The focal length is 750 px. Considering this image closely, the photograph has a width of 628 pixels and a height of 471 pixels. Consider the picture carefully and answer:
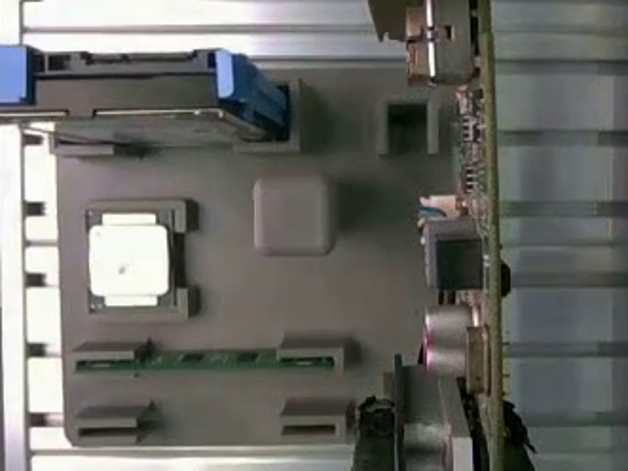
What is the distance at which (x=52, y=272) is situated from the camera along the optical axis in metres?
0.441

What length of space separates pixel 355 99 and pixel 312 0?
61 millimetres

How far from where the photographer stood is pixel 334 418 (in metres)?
0.396

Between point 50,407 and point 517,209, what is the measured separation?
0.939ft

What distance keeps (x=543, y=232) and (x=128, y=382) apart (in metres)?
0.245

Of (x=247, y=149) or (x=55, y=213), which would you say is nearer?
(x=247, y=149)

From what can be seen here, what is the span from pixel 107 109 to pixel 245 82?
0.161 ft

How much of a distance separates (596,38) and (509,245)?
12.5cm

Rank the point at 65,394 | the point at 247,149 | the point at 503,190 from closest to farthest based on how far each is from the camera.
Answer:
the point at 247,149, the point at 503,190, the point at 65,394

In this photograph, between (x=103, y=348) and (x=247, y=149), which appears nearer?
(x=247, y=149)

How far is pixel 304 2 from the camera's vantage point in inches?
16.32

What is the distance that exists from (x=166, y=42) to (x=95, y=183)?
8.7 centimetres

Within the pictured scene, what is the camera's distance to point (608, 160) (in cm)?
40.0

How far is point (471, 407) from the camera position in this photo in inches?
4.96

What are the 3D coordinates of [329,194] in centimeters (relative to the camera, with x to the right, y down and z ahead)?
(0.6, -1.5, 27.5)

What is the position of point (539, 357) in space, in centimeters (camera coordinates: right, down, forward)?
(12.7, 6.9, 41.1)

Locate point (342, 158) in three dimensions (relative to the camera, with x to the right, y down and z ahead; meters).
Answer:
(0.016, -0.042, 0.411)

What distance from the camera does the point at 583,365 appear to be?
40.8cm

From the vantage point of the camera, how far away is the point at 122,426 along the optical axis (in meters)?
0.409

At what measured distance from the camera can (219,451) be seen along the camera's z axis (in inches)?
17.08

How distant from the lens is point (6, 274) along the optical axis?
1.449 feet

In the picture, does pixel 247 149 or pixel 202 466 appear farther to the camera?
pixel 202 466

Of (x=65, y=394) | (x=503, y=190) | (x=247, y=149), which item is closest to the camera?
(x=247, y=149)
